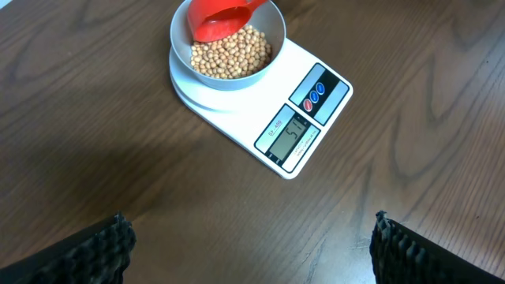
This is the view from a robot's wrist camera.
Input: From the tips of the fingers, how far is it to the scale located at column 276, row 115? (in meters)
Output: 0.225 meters.
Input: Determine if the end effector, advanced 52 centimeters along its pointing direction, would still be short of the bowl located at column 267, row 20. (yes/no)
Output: No.
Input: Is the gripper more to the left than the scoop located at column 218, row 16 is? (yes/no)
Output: No.
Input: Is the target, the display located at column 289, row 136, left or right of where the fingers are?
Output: Right.
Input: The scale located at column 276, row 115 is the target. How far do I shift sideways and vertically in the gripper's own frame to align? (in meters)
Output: 0.027 meters to the right and 0.035 meters down.
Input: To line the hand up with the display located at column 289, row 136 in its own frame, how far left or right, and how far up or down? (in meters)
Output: 0.043 meters to the right and 0.057 meters down.
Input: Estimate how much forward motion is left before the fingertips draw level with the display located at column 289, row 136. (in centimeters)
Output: 20.8 centimeters.
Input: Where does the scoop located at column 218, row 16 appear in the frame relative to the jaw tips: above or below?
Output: Above.
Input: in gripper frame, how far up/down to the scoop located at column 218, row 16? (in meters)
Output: 0.073 meters up.
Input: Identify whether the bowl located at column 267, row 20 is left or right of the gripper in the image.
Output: Right.
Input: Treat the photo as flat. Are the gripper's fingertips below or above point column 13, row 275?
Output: Above.
